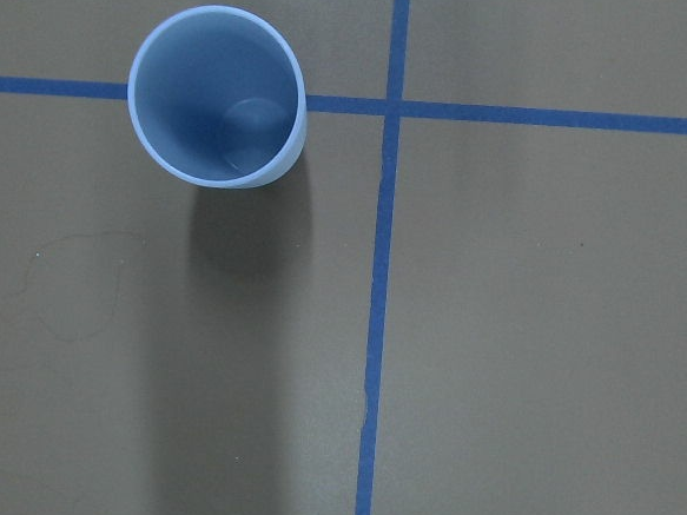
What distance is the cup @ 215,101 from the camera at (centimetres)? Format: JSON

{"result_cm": 33.0}

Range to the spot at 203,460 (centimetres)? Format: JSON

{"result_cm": 35.9}

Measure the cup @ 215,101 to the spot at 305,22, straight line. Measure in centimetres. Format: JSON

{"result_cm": 7.7}

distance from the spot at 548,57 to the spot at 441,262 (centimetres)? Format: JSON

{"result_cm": 14.4}

